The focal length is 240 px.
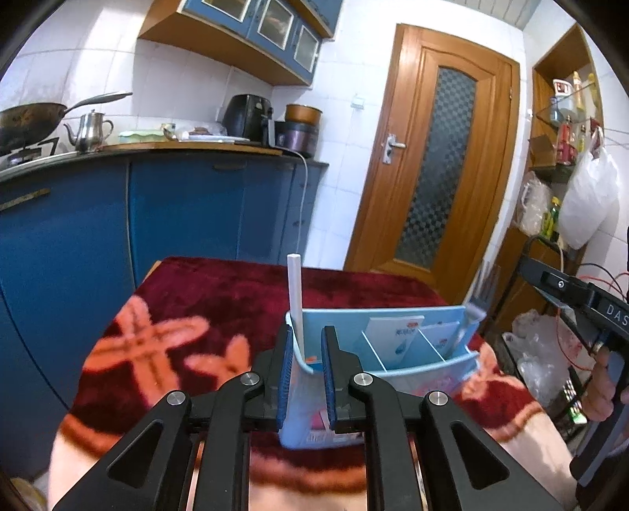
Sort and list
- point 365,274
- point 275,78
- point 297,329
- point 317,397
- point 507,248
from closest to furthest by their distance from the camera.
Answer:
1. point 317,397
2. point 297,329
3. point 365,274
4. point 507,248
5. point 275,78

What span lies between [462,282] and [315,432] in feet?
5.05

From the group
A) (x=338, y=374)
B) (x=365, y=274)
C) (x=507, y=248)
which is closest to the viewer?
(x=338, y=374)

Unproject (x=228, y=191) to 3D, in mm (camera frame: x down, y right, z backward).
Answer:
(-268, -280, -777)

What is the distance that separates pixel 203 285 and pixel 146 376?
7.11 inches

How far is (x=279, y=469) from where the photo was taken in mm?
140

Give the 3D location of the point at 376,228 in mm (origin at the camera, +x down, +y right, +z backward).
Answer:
(-239, 403, -1402)

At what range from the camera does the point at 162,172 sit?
1.647 ft

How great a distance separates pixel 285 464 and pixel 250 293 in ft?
0.81

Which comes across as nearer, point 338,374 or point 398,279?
point 338,374

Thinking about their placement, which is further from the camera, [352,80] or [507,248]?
[352,80]

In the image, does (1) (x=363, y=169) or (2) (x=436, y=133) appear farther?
(1) (x=363, y=169)

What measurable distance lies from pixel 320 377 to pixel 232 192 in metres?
0.81

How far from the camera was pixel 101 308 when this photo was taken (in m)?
0.44

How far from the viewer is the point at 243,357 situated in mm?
242

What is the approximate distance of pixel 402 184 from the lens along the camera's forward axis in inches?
49.56

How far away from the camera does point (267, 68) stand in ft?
3.35

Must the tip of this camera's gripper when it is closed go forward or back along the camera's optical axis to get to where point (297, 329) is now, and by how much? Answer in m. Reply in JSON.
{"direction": "forward", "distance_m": 0.030}

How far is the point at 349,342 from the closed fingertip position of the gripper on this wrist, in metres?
0.07

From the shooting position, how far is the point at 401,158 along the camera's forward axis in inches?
47.22

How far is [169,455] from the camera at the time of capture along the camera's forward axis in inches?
1.49

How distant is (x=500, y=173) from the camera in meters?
1.03

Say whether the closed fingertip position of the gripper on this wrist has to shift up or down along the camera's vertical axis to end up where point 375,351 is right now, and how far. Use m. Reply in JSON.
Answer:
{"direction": "down", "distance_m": 0.038}

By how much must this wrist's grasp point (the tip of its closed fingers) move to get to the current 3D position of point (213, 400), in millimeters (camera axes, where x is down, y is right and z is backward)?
(5, -29, 69)

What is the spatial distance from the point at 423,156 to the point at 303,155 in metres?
0.70

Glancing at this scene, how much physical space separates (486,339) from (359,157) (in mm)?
1230

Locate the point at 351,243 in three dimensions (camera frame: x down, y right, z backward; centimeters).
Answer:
(-16.5, 27.0, -153.2)
